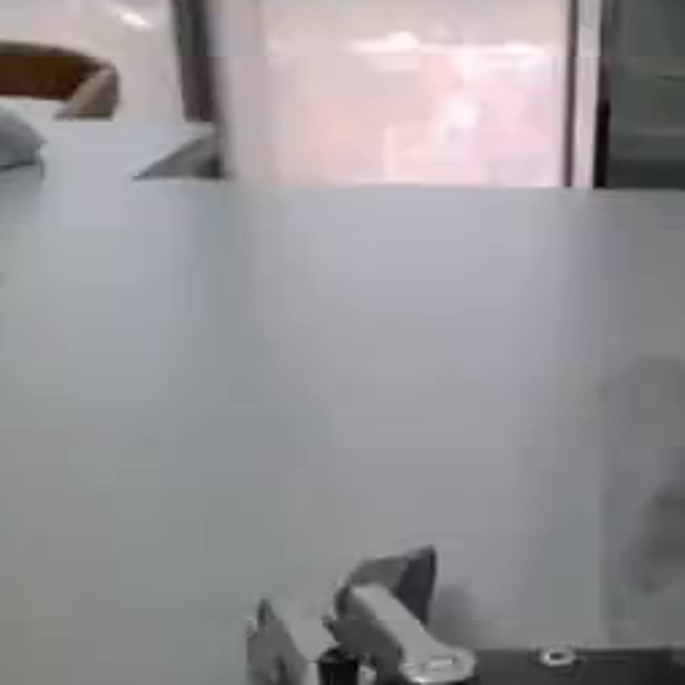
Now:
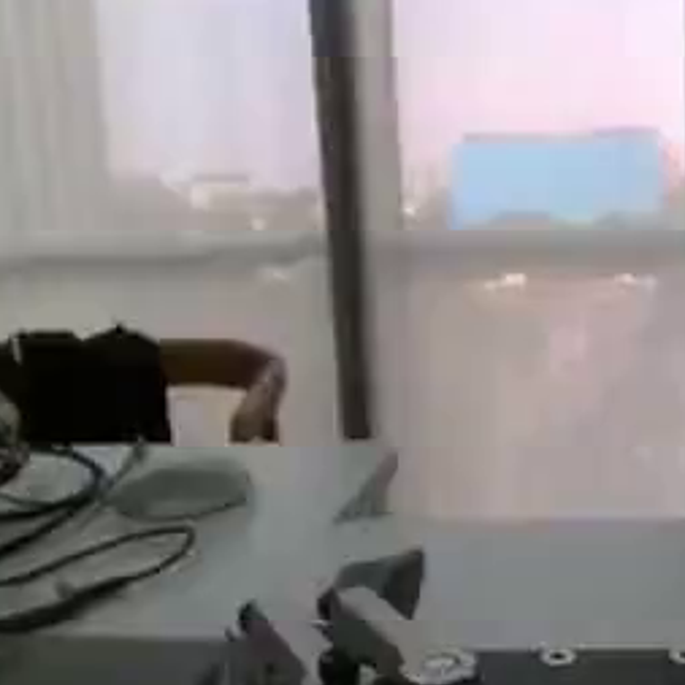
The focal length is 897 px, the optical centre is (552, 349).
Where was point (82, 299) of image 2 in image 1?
out of view
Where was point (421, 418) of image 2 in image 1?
[273, 144]
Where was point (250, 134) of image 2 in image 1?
out of view
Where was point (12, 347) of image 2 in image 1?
out of view
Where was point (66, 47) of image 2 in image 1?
out of view
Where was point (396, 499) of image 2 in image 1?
[250, 230]
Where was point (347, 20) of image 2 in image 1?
out of view
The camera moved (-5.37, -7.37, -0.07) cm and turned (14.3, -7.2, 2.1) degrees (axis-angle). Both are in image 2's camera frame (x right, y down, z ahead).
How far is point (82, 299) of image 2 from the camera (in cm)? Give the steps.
Same point in image 1: out of view, so can't triangulate
Depth ≈ 185.5 cm
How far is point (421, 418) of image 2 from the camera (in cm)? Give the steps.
Same point in image 1: (273, 144)
Lens distortion: small
With the camera's turn undone = (273, 144) rotated by (-14.3, 7.2, -2.1) degrees = (395, 382)
Disparity in y = 382 - 418 = -36 px
Pixels from centre = 382 - 349 = 33 px
Depth = (focal length · move down - pixels from centre · move ahead) / disparity = (897 · (-7.37) - 33 · (-0.07)) / (-36) = (-6610.89 - (-2.31)) / (-36) = -6608.58 / (-36) = 183.6 cm
